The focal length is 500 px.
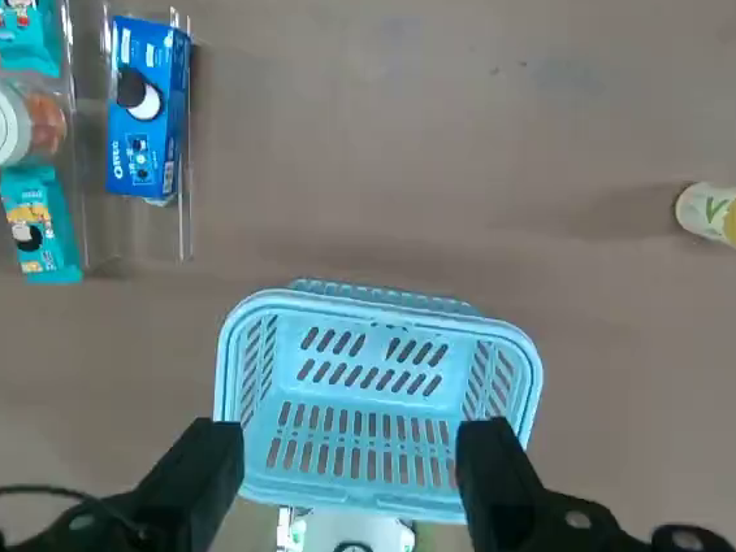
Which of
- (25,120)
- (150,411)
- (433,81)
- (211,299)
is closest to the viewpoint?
(25,120)

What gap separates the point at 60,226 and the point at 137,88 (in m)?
0.16

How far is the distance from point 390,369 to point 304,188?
0.873 ft

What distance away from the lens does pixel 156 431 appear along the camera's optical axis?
0.72 metres

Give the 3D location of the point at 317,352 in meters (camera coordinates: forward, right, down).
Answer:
(0.681, -0.067, 0.103)

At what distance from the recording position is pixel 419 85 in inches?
23.14

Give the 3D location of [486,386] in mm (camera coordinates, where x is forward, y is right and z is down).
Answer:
(603, 144, 133)

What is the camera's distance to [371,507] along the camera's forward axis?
1.747ft

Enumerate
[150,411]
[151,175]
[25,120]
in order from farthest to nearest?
[150,411] → [151,175] → [25,120]

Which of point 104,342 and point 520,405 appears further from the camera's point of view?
point 104,342

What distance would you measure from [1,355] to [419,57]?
2.194ft

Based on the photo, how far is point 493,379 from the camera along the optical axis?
586 mm

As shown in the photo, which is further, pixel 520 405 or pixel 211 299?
pixel 211 299

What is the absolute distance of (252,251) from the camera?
64.6 centimetres

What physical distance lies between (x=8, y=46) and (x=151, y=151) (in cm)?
14.6

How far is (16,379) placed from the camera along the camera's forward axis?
69.9cm

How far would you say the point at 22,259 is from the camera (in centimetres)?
52.5

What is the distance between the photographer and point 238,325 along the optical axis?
0.48 m

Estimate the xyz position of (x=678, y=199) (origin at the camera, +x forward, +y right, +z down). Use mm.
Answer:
(616, 391, -97)

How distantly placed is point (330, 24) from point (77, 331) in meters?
0.51

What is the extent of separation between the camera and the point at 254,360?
563mm

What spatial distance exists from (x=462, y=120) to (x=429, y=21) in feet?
0.38

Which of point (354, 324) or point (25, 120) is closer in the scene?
point (25, 120)
